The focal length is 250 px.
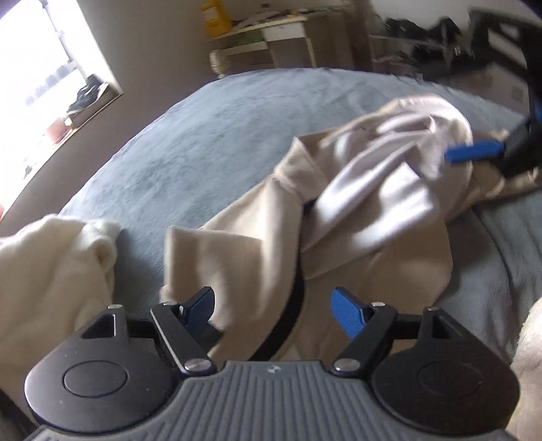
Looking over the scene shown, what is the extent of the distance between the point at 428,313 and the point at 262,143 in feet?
1.521

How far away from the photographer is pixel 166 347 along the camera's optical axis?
0.070 meters

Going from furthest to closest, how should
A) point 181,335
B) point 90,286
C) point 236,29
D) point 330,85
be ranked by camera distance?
1. point 236,29
2. point 330,85
3. point 90,286
4. point 181,335

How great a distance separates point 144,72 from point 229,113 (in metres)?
1.116

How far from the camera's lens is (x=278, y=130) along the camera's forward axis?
1.653 feet

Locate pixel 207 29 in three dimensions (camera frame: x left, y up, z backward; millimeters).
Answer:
(439, 1373, -1284)

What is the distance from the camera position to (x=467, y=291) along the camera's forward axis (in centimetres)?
21.2

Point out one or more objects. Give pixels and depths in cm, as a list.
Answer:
- yellow box (214, 18): 118.9 cm

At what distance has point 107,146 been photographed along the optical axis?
1.263 m

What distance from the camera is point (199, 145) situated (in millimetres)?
575

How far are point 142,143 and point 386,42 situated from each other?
1.467 metres

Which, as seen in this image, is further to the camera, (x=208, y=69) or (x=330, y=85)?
(x=208, y=69)

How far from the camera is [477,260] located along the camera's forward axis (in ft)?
0.750

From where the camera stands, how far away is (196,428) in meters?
0.039

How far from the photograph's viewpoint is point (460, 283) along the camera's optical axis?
22.1 centimetres

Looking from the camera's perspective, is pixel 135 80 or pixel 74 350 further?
pixel 135 80

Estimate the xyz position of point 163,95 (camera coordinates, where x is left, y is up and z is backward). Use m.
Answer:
(0.707, 0.879, -1.372)

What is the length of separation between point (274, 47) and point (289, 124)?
1137mm
